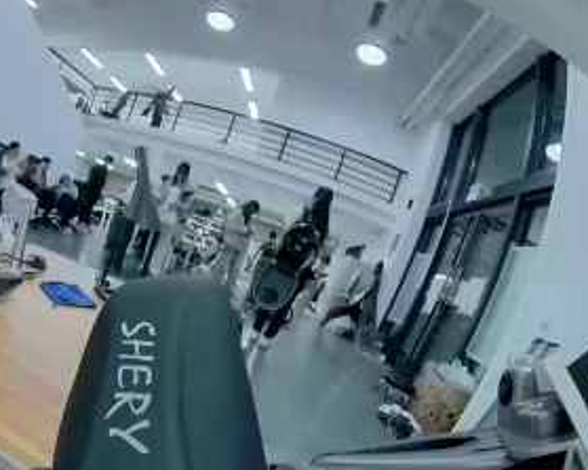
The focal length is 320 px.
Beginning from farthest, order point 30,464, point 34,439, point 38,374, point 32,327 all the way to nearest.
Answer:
point 32,327 → point 38,374 → point 34,439 → point 30,464

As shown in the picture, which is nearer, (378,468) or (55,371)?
(378,468)

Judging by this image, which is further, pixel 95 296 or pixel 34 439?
pixel 95 296

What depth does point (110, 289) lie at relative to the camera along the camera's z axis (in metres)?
0.95

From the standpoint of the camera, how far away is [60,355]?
1.474 feet

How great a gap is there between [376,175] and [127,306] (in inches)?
266.85

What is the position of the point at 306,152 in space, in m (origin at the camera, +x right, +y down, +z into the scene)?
(0.260, -1.499, 6.216)

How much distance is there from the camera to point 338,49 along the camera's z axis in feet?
17.97

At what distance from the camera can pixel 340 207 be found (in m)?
6.33

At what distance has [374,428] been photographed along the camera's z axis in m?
2.38

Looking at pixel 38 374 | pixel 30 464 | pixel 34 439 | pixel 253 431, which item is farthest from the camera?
pixel 38 374

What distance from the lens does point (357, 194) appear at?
6.41 metres

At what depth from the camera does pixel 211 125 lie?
227.70 inches

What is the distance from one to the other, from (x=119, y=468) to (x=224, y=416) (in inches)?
1.47

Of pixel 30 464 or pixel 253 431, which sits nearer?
pixel 253 431

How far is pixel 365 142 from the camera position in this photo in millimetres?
6496

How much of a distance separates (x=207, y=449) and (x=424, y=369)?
11.903 feet

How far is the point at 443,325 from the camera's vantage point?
4213 millimetres

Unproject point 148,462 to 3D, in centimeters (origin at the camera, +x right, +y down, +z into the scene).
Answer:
(-3.6, 6.3, 6.7)

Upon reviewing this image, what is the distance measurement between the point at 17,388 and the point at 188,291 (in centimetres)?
43.5

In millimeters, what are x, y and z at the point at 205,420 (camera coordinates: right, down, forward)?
(-24, 56, 84)

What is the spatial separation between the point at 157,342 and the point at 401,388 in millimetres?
3579

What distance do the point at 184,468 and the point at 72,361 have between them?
21.88 inches
